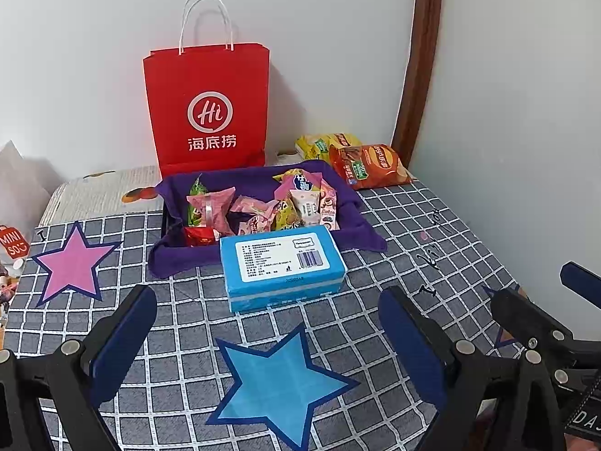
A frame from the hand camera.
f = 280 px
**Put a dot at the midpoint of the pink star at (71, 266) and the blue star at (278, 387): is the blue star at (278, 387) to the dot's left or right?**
Right.

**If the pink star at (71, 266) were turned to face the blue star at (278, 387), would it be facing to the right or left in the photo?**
Right.

